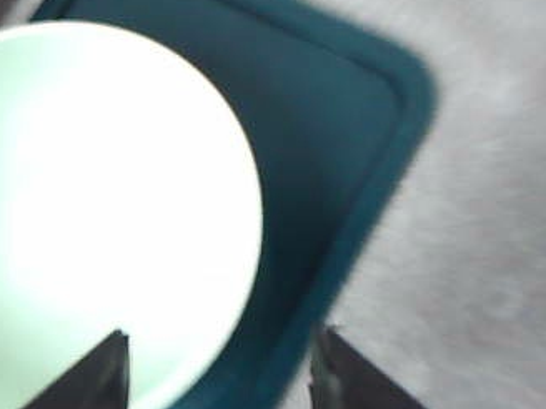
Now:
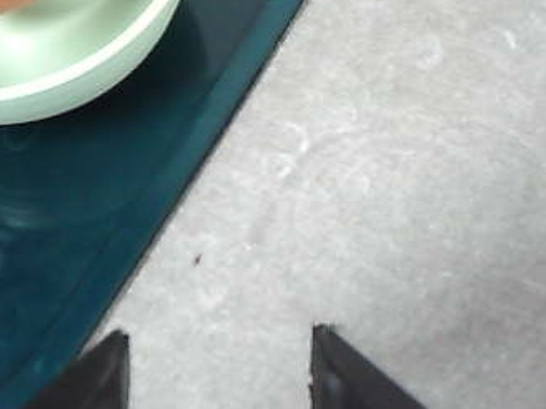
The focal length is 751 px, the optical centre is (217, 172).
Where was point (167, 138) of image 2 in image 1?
[233, 402]
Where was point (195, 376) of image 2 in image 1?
out of view
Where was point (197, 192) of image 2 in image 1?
out of view
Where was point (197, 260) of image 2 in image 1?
out of view
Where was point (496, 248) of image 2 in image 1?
out of view
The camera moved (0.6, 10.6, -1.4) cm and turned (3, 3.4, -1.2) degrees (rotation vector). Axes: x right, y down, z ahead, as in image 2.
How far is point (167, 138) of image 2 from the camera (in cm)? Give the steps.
Match in image 1: (233, 402)
Lens distortion: small
With the camera's turn undone = (233, 402) rotated by (-3, -3.4, 1.2) degrees = (183, 446)
Disparity in y = 446 - 138 = 308 px
Pixels from centre = 446 - 172 = 274 px
Depth = (focal length * move down - pixels from centre * move ahead) / disparity = (751 * 10.6 - 274 * (-1.4)) / 308 = (7960.6 - (-383.6)) / 308 = 8344.2 / 308 = 27.1 cm
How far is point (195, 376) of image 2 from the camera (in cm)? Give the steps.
Match in image 1: out of view, so can't triangulate
Estimated depth ≈ 24.3 cm
